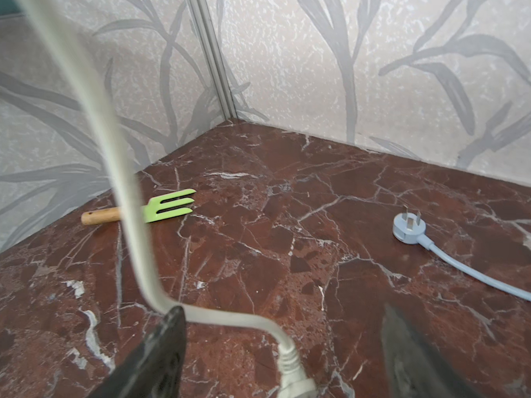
1. In the camera view, which side of the plug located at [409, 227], left or right, faces toward the gripper?
Left
2. To look directly at the plug, should a person sharing the camera's viewpoint turn right or left?
Right
